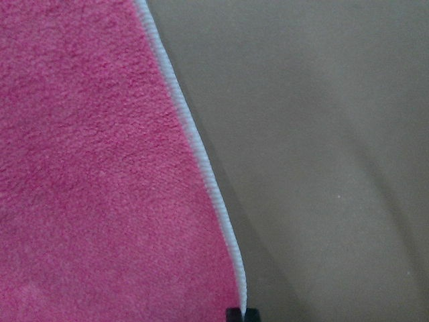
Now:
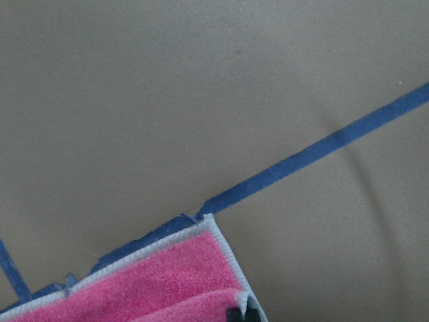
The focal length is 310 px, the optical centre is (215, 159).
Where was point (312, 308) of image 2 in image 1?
[215, 21]
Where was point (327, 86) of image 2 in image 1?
out of view
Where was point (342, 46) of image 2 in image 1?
out of view
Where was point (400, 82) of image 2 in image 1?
out of view
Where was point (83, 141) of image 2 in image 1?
out of view
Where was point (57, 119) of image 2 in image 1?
out of view
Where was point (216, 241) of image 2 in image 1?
out of view
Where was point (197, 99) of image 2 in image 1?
out of view
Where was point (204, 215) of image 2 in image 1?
out of view
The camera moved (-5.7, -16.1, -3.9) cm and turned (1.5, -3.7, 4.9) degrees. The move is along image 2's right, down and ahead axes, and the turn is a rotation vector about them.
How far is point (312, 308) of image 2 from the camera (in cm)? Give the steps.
In image 1: (215, 21)
Lens distortion: small
With the camera's turn undone = (215, 21) rotated by (-1.5, 3.7, -4.9) degrees = (224, 30)
Disparity in y = 30 - 308 = -278 px
Pixels from centre = 30 - 159 = -129 px
Depth = (focal length * move down - pixels from centre * move ahead) / disparity = (310 * (-16.1) - (-129) * (-3.9)) / (-278) = (-4991 - 503.1) / (-278) = -5494.1 / (-278) = 19.8 cm
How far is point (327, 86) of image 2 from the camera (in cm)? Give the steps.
In image 1: out of view, so can't triangulate
Depth ≈ 18.7 cm
